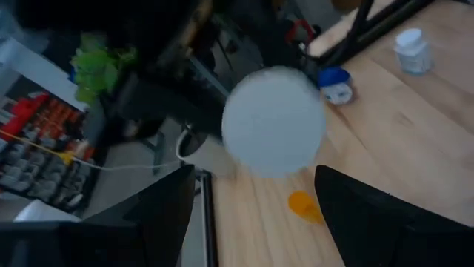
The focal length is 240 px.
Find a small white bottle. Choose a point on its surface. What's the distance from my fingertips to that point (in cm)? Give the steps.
Where the fingertips would meet: pixel (260, 177), depth ≈ 11.0 cm
Small white bottle: pixel (412, 49), depth ≈ 44.9 cm
Forward = object depth - fingertip depth = 44.9 - 11.0 = 33.9 cm
Right of the fingertips ≈ 31.8 cm
Down from the fingertips ≈ -18.2 cm
Straight-line distance = √(forward² + right² + down²) = √(33.9² + 31.8² + (-18.2)²) = 49.9 cm
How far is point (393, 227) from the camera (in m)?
0.063
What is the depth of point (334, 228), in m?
0.092
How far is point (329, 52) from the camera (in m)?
0.671
